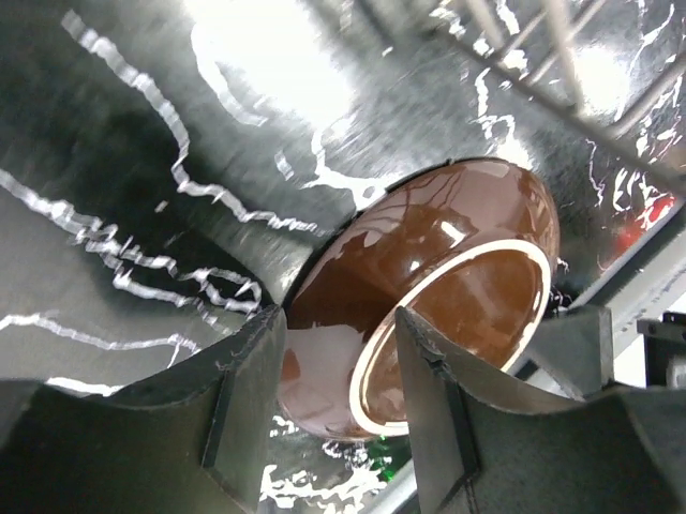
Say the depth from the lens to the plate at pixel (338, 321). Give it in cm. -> about 14.8cm
